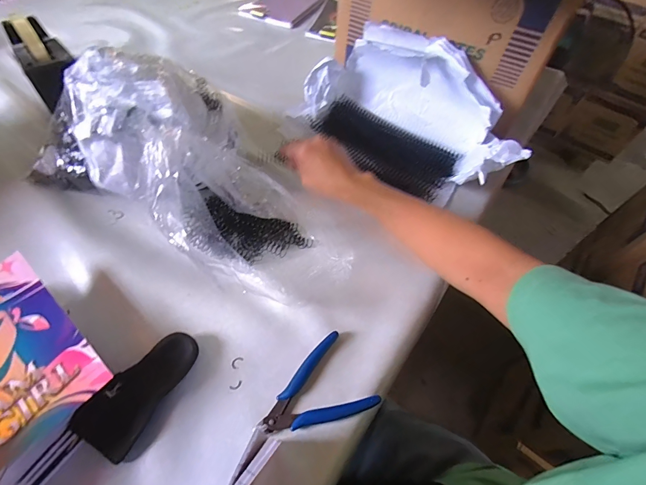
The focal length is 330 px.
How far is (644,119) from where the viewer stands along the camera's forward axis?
1505 mm

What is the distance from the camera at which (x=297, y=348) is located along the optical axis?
373 mm

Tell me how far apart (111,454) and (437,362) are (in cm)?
93.2

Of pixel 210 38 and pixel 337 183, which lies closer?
pixel 337 183

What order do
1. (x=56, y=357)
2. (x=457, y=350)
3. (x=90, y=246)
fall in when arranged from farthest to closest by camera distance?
(x=457, y=350), (x=90, y=246), (x=56, y=357)

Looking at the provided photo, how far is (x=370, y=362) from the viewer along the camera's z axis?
36.3cm

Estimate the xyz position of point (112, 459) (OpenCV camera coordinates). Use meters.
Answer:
(-0.191, 0.197, 0.302)

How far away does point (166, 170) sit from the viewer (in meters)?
0.40

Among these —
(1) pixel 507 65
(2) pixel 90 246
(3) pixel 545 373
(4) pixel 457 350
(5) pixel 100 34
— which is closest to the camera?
(3) pixel 545 373

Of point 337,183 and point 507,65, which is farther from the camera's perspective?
point 507,65

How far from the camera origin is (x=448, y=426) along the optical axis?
1038mm

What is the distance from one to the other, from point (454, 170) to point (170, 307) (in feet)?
1.50

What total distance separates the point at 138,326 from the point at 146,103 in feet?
0.81

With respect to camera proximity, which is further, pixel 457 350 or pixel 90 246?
pixel 457 350

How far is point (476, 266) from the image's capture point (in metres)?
0.33

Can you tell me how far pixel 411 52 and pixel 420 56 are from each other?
1.5cm

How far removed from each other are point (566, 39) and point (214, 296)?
1.44 meters

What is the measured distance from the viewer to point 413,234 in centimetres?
37.7

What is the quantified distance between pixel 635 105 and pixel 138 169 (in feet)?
6.49

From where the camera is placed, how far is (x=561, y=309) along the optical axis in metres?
0.25

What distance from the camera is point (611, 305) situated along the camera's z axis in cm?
23.1

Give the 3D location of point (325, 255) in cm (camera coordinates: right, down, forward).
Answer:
(0.4, 1.7, 44.2)

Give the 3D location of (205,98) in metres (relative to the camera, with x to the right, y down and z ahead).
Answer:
(-0.155, -0.190, 0.438)
